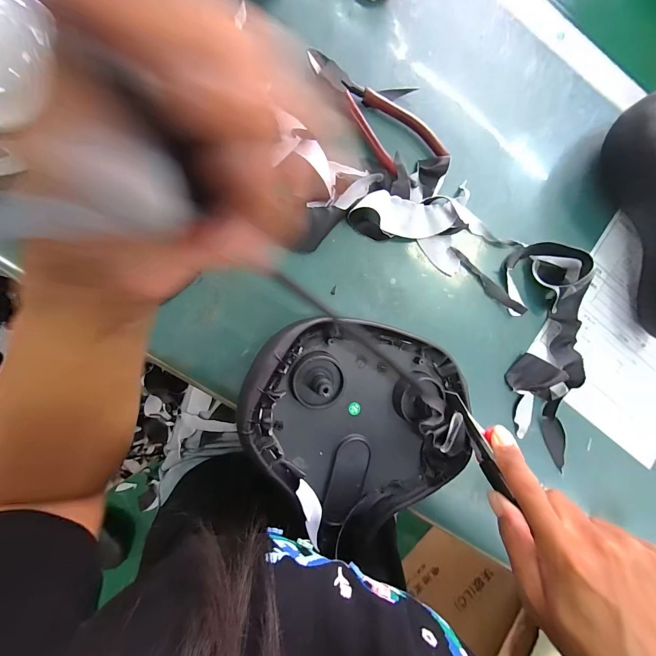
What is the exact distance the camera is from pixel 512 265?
0.319 metres

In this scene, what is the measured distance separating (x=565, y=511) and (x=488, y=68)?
16.00 inches

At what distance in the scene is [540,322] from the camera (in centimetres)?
33.3

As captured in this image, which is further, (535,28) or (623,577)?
(535,28)

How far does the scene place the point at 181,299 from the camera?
273 millimetres

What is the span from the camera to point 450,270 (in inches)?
12.37

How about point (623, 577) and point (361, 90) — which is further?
point (361, 90)

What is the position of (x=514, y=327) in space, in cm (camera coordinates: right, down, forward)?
(19.8, 0.0, 32.8)

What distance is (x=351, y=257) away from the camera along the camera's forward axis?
29.9cm

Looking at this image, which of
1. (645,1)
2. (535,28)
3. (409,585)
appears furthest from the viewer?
(409,585)

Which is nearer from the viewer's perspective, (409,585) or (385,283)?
(385,283)

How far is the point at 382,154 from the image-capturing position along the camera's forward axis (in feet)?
0.977

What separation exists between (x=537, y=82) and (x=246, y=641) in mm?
523

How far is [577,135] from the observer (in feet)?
1.132

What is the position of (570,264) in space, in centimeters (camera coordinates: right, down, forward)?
(25.6, -6.7, 32.4)

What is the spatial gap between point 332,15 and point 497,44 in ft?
0.577

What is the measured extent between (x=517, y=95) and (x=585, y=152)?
103 mm

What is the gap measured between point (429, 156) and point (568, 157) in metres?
0.172

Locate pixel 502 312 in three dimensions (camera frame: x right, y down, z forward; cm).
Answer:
(18.4, -1.7, 32.4)

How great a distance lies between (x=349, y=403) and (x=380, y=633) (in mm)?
134

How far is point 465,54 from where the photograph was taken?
0.315 m

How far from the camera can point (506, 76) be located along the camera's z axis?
0.324 meters

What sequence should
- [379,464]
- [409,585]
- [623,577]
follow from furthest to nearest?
[409,585] → [379,464] → [623,577]
